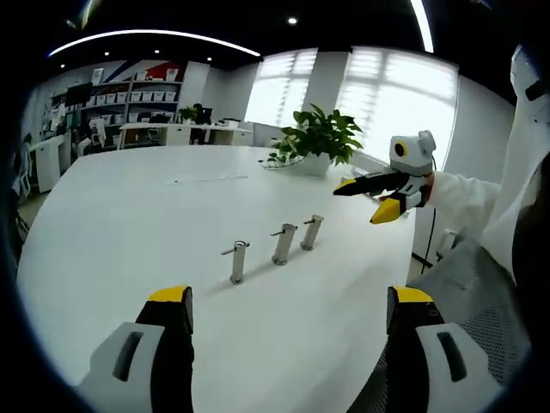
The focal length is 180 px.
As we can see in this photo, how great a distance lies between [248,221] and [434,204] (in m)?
0.36

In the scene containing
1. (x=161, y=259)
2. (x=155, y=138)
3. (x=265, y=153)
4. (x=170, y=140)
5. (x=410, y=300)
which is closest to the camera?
(x=410, y=300)

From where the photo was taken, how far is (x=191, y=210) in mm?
344

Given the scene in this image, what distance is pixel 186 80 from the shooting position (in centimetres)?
334.6

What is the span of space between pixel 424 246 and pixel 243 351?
2474mm

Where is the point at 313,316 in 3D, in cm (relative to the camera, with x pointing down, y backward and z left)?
(13.5, -20.2, -3.4)

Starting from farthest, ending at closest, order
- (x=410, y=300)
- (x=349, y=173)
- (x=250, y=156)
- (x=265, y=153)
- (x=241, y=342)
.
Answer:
(x=349, y=173) → (x=265, y=153) → (x=250, y=156) → (x=241, y=342) → (x=410, y=300)

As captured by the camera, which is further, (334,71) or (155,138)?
(155,138)

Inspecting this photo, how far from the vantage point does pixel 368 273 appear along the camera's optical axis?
0.30m

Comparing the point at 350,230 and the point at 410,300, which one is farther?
the point at 350,230

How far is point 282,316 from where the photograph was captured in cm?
19.4

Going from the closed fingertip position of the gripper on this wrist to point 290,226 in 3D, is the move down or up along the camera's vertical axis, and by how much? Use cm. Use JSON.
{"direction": "up", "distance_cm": 3.5}

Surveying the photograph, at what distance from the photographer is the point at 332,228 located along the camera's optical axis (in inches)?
17.07

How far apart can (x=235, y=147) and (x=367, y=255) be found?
1.04 metres

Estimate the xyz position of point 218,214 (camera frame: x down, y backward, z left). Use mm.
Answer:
(9, -361, 141)

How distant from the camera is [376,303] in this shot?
0.24 metres

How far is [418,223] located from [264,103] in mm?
3575

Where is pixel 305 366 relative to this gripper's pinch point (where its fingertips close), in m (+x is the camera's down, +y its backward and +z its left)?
(0.104, -0.022, -0.016)

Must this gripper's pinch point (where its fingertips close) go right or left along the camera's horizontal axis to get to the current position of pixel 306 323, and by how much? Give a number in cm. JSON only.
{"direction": "right", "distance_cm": 2.0}

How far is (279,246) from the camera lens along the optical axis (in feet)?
0.88

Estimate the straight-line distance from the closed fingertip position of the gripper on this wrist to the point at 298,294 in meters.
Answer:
0.13

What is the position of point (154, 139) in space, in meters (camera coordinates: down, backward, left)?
(-1.520, -2.952, 2.861)

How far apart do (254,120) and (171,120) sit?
2207mm

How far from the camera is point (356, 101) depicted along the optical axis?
213.7 centimetres

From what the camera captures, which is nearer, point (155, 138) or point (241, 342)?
point (241, 342)

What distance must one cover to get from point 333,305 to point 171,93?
5.22 metres

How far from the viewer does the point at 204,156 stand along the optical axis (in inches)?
29.80
